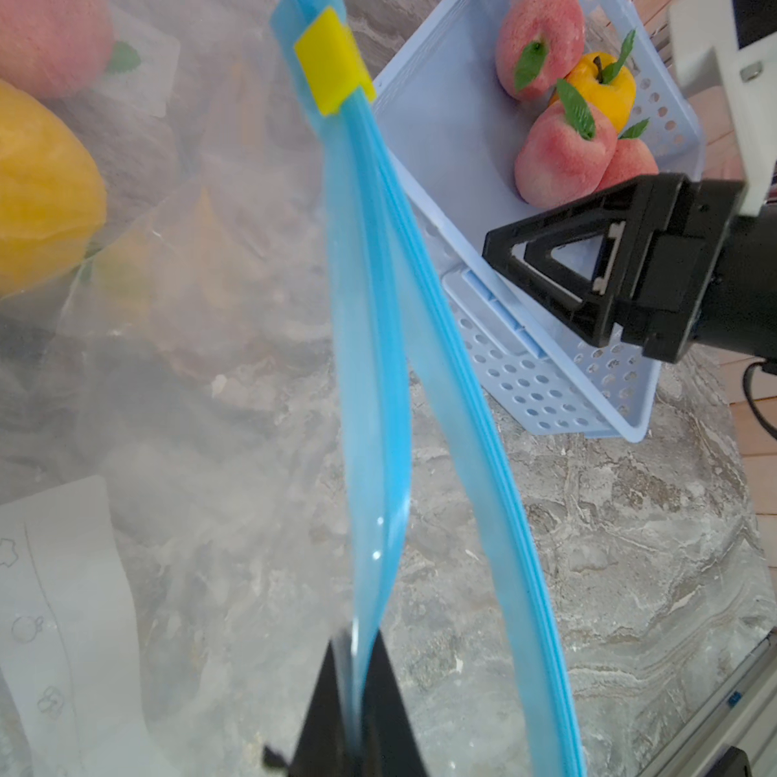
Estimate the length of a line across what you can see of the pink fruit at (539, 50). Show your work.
Actual size ≈ 7.0 cm
Opposite edges: (496, 50), (583, 50)
Size in the image = 583 − 496 = 87 px
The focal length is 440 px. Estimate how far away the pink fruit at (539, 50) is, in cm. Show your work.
Depth = focal length × actual size ÷ size in the image = 440 × 7.0 ÷ 87 = 35.4 cm
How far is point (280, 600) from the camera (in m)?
0.231
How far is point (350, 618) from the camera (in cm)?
24.7
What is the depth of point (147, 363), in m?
0.218
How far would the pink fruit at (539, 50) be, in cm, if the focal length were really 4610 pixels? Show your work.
Depth = focal length × actual size ÷ size in the image = 4610 × 7.0 ÷ 87 = 370.9 cm
